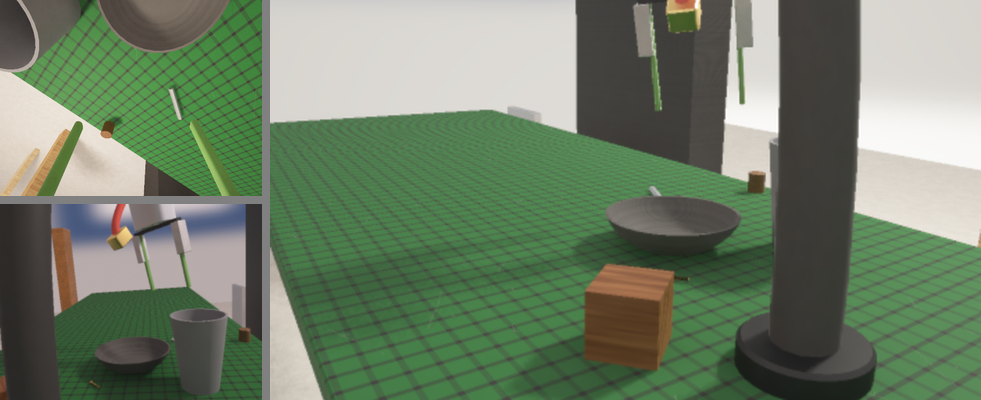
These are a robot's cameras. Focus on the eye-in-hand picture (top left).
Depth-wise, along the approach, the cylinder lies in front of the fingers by 5.4 in.
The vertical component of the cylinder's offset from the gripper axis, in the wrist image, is 5.1 in down.
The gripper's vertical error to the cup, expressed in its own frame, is 3.1 in up.
